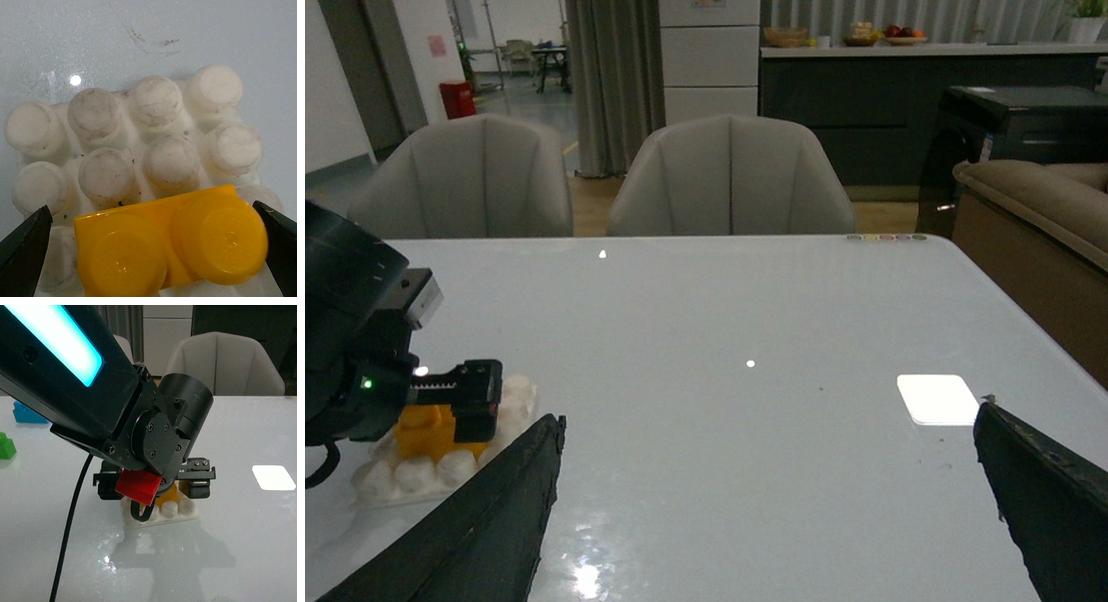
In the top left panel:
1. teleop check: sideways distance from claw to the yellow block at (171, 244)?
0.9 centimetres to the right.
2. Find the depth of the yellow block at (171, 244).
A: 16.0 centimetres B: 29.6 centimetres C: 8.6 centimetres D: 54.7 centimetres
C
